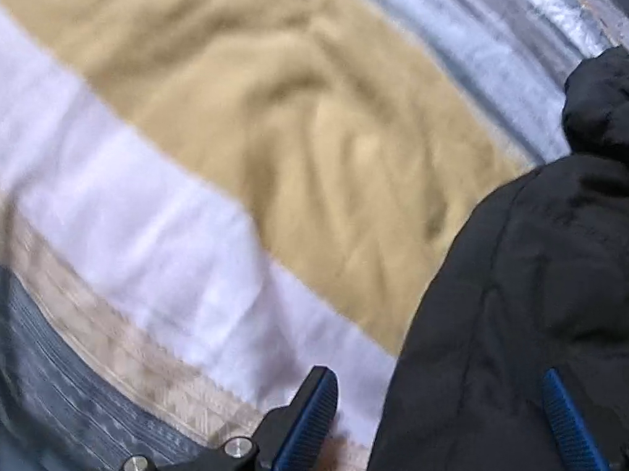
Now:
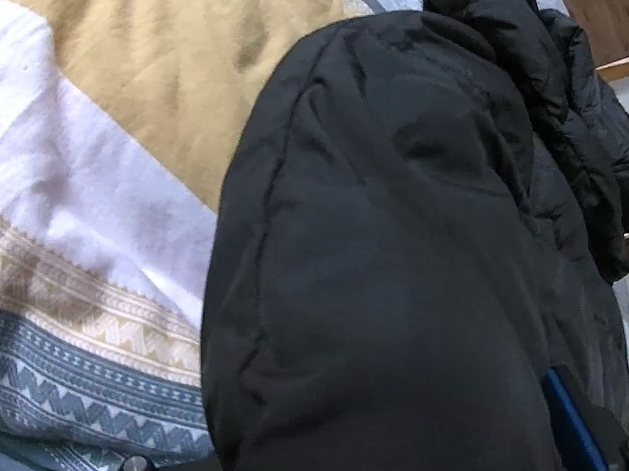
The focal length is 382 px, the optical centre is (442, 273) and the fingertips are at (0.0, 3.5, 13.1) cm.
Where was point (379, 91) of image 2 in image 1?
[547, 284]
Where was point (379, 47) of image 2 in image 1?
[547, 228]
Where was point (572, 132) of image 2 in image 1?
out of view
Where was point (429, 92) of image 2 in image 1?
[590, 278]
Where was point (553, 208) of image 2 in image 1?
out of view
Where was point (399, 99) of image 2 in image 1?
[564, 290]
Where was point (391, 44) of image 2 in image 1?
[557, 218]
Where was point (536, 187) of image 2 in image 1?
out of view
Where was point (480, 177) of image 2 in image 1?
out of view
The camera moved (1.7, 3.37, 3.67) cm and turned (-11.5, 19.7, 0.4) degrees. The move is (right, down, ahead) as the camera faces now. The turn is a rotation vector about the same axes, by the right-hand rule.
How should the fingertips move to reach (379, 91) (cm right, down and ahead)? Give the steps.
Same point in image 1: (547, 284)
Lens distortion: too large to triangulate
Depth ~ 11.7 cm
Right of the camera ~ -2.1 cm
Down from the camera ~ -6.1 cm
Offset = (right, down, depth) - fingertips = (-2.1, -6.1, 11.7) - (0.0, 3.5, 13.1) = (-2.1, -9.6, -1.4) cm
Is that point where the fingertips would close? no
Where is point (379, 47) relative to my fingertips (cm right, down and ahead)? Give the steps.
Same point in image 1: (547, 228)
Lens distortion: too large to triangulate
Depth ~ 12.7 cm
Right of the camera ~ -2.4 cm
Down from the camera ~ -8.7 cm
Offset = (right, down, depth) - fingertips = (-2.4, -8.7, 12.7) - (0.0, 3.5, 13.1) = (-2.4, -12.2, -0.4) cm
Is that point where the fingertips would close? no
